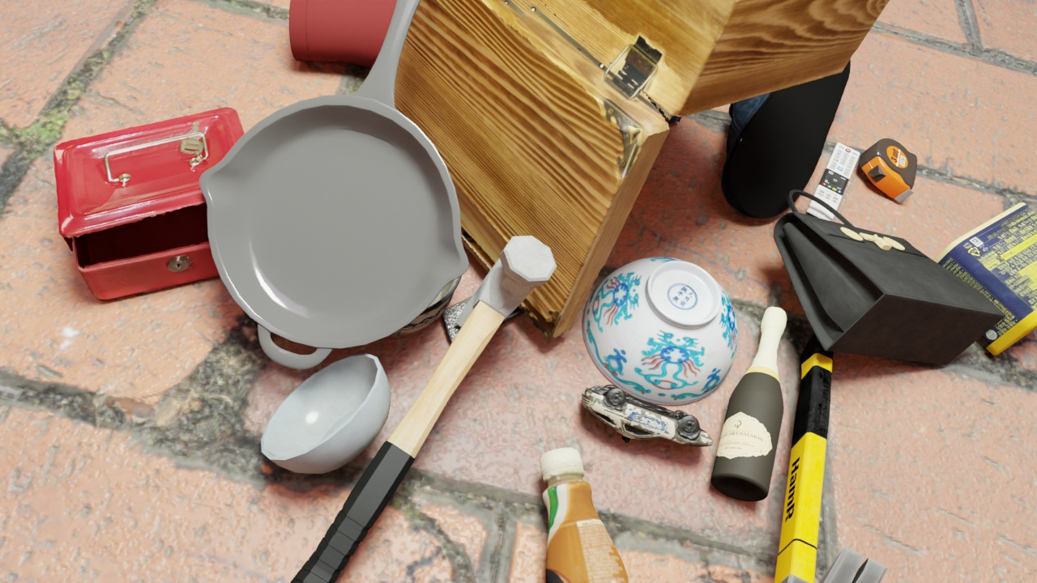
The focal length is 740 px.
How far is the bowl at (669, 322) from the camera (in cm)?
65.9
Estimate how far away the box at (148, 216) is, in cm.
64.1
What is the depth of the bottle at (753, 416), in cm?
64.6
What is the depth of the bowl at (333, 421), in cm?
56.2
